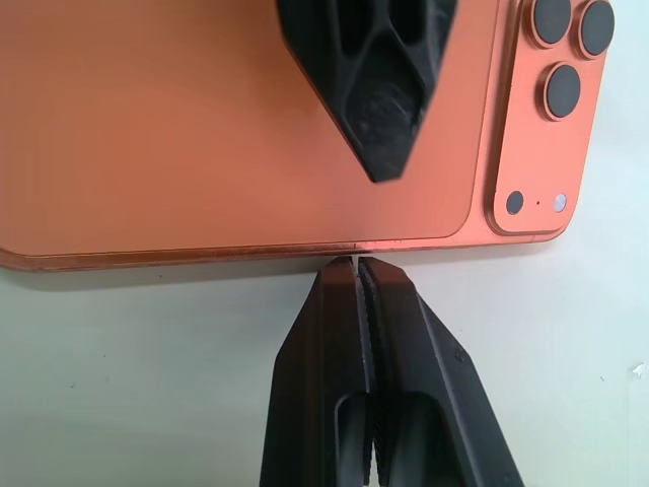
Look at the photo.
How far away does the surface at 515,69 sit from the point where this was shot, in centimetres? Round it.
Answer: Maybe 11 centimetres.
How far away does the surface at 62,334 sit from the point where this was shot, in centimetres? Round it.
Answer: Maybe 8 centimetres.
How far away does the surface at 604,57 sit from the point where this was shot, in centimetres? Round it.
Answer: Maybe 12 centimetres.
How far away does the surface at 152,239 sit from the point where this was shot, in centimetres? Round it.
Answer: Maybe 8 centimetres.
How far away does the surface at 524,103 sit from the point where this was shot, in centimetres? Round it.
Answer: Maybe 11 centimetres.
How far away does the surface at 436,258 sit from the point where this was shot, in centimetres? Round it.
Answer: Maybe 12 centimetres.
